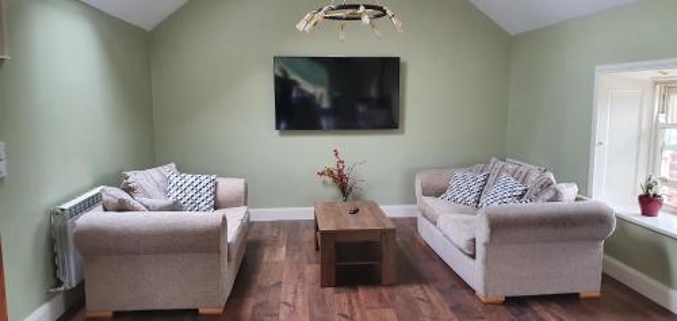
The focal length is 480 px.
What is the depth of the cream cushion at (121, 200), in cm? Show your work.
Opposite edges: (103, 208), (147, 209)
Physical size ≈ 28.9 cm
Size in the image = sqrt((147 - 103)^2 + (209 - 208)^2) = 44 px
Distance from the camera = focal length * physical size / size in the image = 480 * 28.9 / 44 = 315.3 cm
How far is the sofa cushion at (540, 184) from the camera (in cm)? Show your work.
Opposite edges: (524, 197), (554, 176)
Physical size ≈ 29.2 cm
Size in the image = sqrt((554 - 524)^2 + (197 - 176)^2) = 37 px
Distance from the camera = focal length * physical size / size in the image = 480 * 29.2 / 37 = 378.8 cm
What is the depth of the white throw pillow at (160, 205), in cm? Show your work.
Opposite edges: (141, 204), (182, 206)
Physical size ≈ 30.0 cm
Size in the image = sqrt((182 - 141)^2 + (206 - 204)^2) = 41 px
Distance from the camera = focal length * physical size / size in the image = 480 * 30.0 / 41 = 351.2 cm
